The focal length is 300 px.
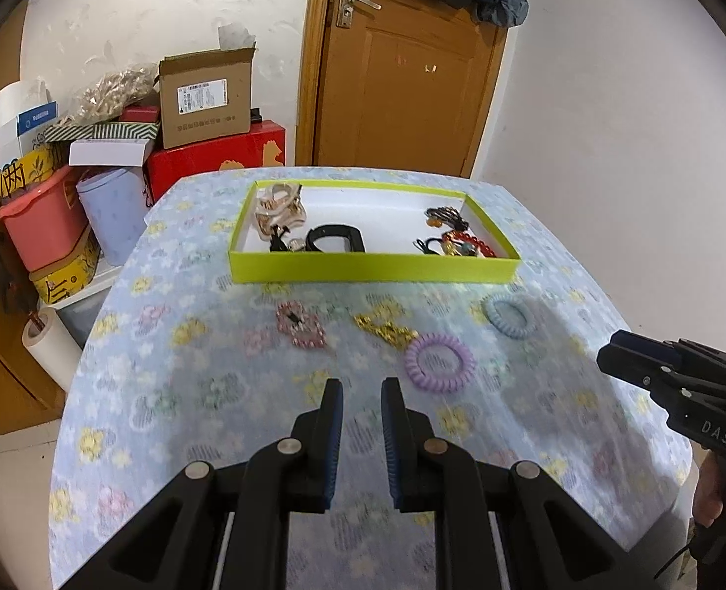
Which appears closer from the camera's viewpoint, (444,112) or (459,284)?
(459,284)

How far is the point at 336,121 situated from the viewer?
925mm

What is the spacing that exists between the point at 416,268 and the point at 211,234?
0.220 metres

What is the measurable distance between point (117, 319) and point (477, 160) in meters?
1.596

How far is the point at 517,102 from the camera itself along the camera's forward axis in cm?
109.4

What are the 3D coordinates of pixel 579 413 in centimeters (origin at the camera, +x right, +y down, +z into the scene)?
(17.9, 9.6, 19.0)

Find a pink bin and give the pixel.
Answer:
[44, 216]

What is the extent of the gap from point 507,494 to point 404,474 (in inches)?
1.12

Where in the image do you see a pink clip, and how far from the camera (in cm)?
(301, 326), 22.2 cm

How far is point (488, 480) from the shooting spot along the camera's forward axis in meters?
0.065

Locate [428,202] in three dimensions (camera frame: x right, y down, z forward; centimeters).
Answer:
(8.7, -12.3, 38.3)

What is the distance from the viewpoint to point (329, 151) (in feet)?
3.267

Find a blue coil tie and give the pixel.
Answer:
(509, 315)

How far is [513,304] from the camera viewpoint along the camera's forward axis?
27.5cm

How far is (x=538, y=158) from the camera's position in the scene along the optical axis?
111.4cm

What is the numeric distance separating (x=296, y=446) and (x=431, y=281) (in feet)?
0.748

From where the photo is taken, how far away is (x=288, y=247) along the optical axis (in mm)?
270

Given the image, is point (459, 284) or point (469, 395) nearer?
point (469, 395)

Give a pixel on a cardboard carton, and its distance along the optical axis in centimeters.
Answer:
[204, 100], 57.5 centimeters

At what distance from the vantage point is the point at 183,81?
0.506 m

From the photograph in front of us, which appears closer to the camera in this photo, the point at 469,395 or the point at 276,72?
the point at 469,395

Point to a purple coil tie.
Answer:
(439, 363)

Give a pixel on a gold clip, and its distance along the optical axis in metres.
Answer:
[387, 330], 0.232 metres
